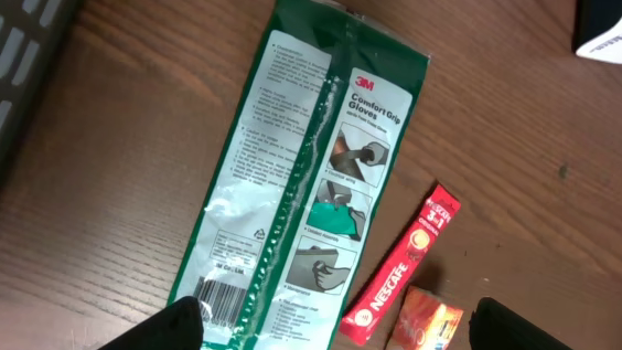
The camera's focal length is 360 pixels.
Suppose the green packet at 332,89 got nudged directly away from the orange packet at 427,321. Would it move to the left or right in the image?
Answer:
left
To move the view from the orange packet at 427,321 over to the barcode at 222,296, should the frame pan right or left?
Answer:
left
To bring the green packet at 332,89 toward the barcode, should the gripper drag it rightward in the image?
Answer:
no
